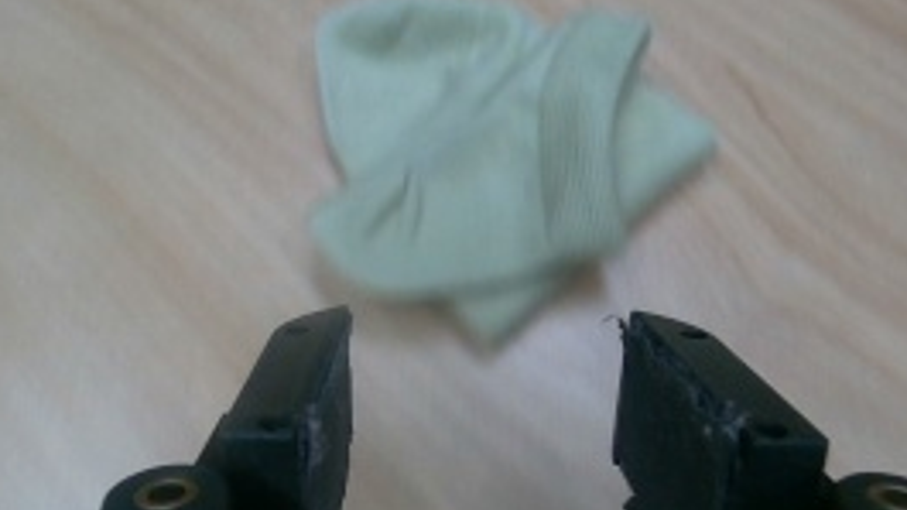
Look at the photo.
(1) I'd like to know the width of the crumpled sock at pixel (494,159). Use a full sentence.
Solution: To grasp the crumpled sock at pixel (494,159), the gripper must open about 9.0 centimetres.
